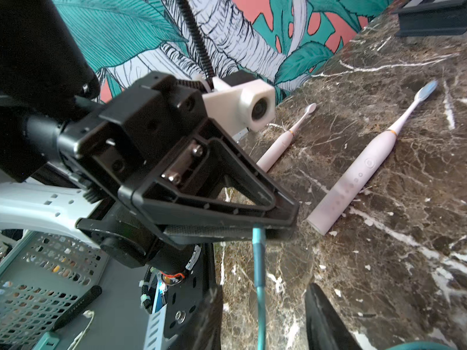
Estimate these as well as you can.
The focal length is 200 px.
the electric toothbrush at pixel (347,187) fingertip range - 6.0 in
